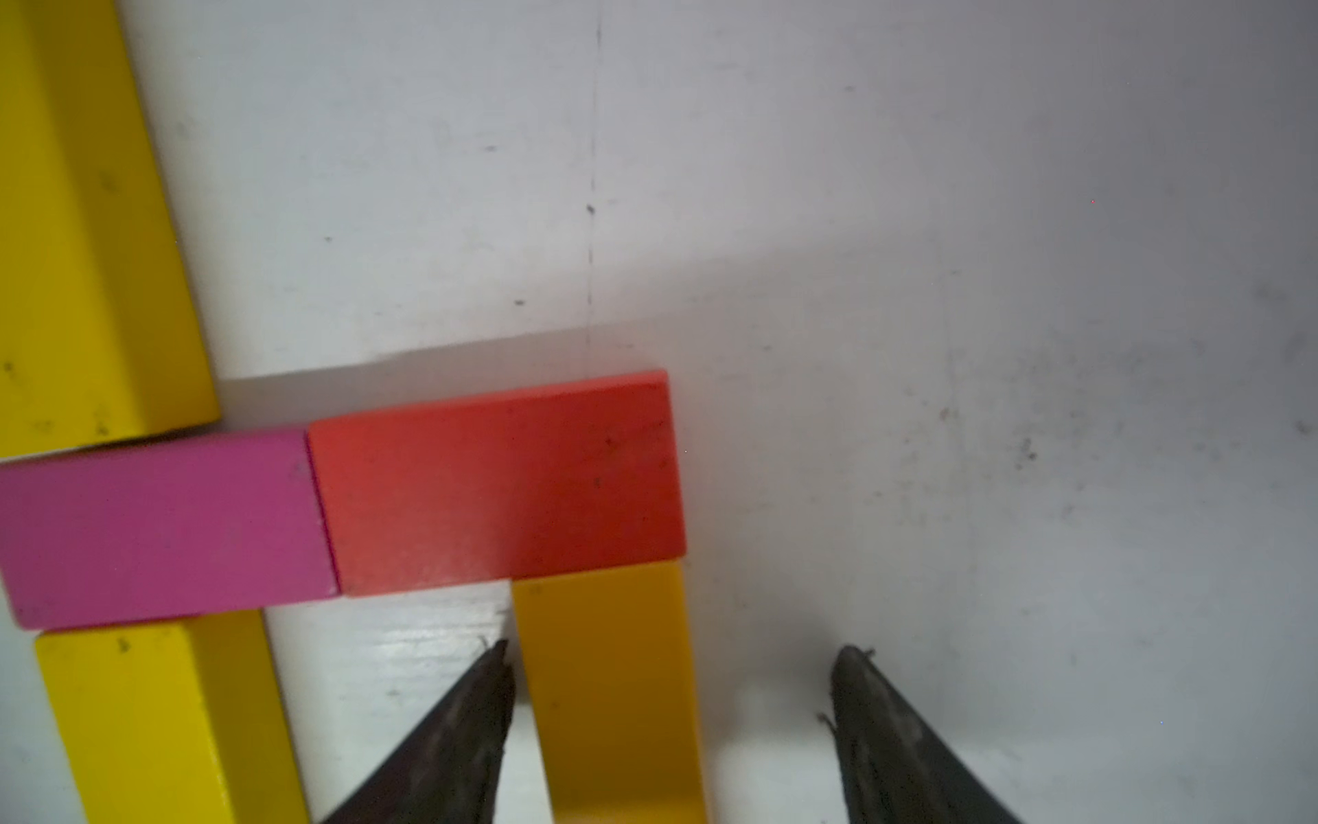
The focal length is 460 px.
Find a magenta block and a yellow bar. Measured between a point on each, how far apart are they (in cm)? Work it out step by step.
Magenta block: pixel (180, 527), depth ~ 7.9 cm
Yellow bar: pixel (601, 625), depth ~ 8.1 cm
Gap in the image plane ~ 7.4 cm
Depth gap = 8.1 - 7.9 = 0.2 cm
Distance = sqrt(gap in the image plane**2 + depth gap**2) = sqrt(7.4**2 + 0.2**2) = 7.4 cm
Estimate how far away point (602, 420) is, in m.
0.075
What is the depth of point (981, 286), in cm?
8.7
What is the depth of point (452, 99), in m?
0.082
